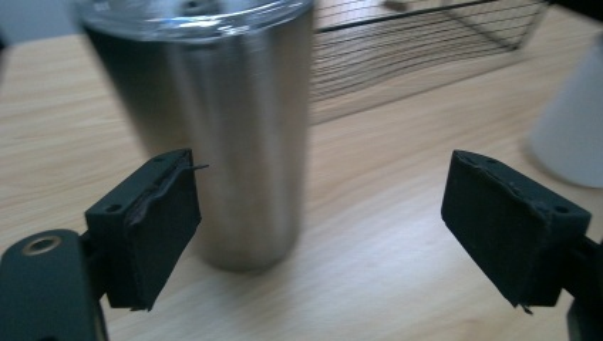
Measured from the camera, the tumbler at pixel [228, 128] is 12.2 cm away.
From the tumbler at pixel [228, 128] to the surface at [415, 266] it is 16.5 cm.
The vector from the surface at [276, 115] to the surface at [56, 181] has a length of 23.3 cm.
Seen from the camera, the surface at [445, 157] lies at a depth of 28.2 cm.
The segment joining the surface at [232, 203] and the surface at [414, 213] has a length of 15.2 cm.
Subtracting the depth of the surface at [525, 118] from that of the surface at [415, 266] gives -10.8 cm.
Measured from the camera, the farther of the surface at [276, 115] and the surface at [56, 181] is the surface at [56, 181].
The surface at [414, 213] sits 24.2 cm from the camera.
